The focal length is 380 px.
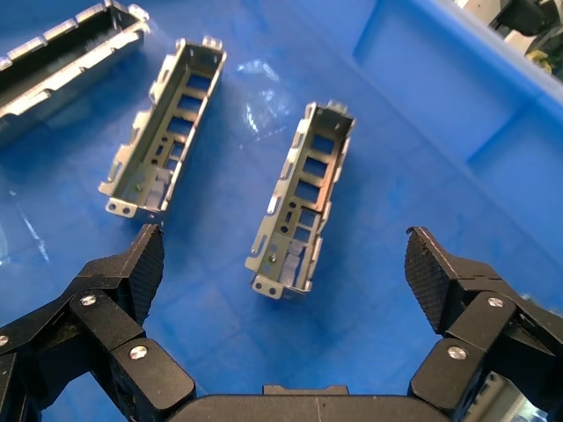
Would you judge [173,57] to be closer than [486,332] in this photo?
No

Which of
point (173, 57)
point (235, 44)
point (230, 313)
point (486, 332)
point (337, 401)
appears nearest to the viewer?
point (337, 401)

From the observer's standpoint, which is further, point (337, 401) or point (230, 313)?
point (230, 313)

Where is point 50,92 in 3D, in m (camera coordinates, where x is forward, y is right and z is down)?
(0.237, -0.147, -0.075)

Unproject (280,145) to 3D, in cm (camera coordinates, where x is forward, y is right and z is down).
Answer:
(28.7, -0.1, -4.9)

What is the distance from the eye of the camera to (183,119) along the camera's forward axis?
26.5cm

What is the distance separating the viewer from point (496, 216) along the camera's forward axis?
0.293m

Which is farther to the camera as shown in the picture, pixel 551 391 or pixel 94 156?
pixel 94 156

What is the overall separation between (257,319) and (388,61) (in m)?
0.232

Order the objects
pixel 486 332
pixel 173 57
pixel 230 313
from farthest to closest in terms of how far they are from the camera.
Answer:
pixel 173 57
pixel 230 313
pixel 486 332

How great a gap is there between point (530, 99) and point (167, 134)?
0.781ft

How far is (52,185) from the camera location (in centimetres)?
22.9

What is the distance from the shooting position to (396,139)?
312 mm

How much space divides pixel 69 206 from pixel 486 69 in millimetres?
285

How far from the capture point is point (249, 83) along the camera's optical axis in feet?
1.018

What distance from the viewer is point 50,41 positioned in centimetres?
25.8

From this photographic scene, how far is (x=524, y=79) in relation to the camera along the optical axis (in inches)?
9.95

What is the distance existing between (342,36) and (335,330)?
0.251 meters

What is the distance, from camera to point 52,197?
22.5 centimetres

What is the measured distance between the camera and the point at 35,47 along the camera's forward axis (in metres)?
0.249

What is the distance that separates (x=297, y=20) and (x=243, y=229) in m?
0.222

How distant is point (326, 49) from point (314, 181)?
0.158m

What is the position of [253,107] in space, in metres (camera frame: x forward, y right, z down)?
(0.299, -0.022, -0.080)
